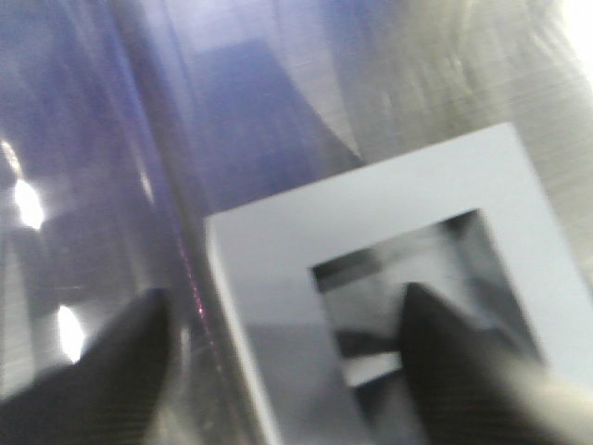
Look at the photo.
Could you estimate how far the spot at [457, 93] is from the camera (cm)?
22.5 centimeters
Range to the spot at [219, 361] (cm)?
17.0 centimeters
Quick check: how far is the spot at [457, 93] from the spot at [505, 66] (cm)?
3.3 centimeters
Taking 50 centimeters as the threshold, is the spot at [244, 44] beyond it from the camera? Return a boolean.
false
